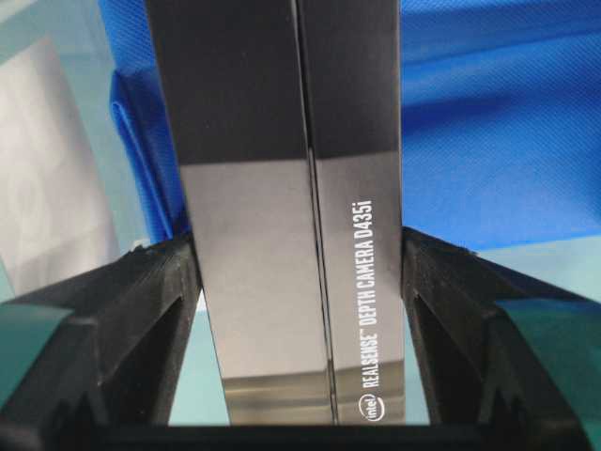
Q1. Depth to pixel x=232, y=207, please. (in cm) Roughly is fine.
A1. 14 centimeters.

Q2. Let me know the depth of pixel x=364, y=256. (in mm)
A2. 148 millimeters.

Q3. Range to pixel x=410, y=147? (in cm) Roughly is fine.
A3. 25 centimeters.

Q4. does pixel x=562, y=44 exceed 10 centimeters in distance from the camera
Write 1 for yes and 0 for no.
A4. 1

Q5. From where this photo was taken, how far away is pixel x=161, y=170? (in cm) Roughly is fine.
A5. 22 centimeters.

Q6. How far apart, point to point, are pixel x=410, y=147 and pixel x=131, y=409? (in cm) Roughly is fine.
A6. 16 centimeters.

